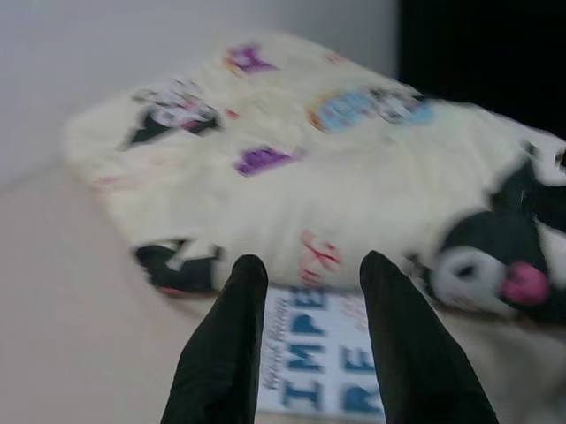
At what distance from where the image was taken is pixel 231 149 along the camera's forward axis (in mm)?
600

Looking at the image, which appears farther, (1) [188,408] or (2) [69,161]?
(2) [69,161]

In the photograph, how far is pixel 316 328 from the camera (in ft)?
1.283

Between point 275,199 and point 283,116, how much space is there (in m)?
0.323

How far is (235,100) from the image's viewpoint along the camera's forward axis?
0.727 metres

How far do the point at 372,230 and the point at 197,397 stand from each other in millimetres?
296

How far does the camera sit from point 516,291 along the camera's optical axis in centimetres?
32.3

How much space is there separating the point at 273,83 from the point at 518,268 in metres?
0.591

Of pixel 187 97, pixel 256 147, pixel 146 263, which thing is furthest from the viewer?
pixel 187 97

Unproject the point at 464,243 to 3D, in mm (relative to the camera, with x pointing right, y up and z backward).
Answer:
(161, -30, -325)

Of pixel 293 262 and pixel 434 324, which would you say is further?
pixel 293 262

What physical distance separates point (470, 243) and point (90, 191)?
0.645 meters

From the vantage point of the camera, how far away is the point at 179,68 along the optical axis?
0.803m

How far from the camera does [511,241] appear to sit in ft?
1.047

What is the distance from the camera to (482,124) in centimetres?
40.2

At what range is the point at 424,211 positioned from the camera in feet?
1.111

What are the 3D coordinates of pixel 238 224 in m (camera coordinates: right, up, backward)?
(-0.051, -0.016, -0.388)

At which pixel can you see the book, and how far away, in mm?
(319, 376), 361 mm
